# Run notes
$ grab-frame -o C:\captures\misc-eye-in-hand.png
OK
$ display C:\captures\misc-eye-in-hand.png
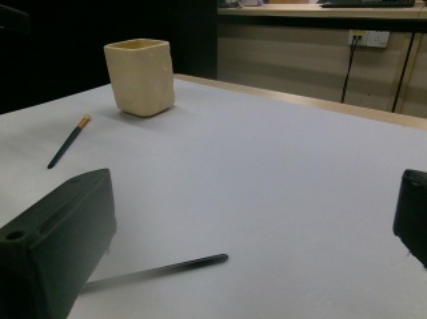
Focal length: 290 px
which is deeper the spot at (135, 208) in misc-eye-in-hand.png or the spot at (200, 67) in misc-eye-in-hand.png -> the spot at (200, 67) in misc-eye-in-hand.png
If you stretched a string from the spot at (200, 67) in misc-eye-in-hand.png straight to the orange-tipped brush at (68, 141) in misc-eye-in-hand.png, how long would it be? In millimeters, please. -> about 1117 mm
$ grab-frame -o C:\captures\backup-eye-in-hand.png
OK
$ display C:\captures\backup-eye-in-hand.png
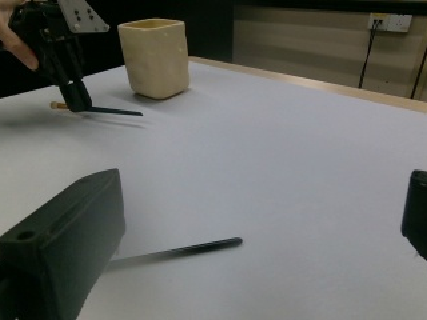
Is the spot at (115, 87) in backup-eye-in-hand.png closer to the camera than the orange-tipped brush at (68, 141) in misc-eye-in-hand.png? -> no
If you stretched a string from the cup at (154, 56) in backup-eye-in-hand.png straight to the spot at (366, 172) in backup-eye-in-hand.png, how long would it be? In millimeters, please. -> about 332 mm
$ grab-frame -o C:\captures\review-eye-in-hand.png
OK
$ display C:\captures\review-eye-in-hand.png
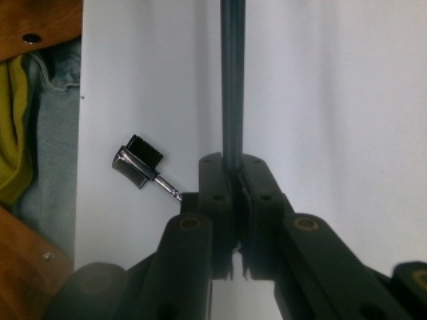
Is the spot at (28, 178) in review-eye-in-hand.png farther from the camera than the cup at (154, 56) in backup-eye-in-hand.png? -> no
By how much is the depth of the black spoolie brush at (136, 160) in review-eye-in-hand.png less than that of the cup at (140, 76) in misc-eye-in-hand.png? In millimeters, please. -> 272 mm
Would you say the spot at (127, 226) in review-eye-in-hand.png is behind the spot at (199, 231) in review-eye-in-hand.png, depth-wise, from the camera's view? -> yes
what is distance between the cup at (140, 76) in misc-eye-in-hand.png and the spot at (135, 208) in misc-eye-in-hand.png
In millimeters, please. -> about 236 mm
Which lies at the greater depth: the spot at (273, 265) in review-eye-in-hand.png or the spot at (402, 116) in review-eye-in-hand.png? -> the spot at (402, 116) in review-eye-in-hand.png
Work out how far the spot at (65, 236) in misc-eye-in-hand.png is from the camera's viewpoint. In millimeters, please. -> about 66 mm
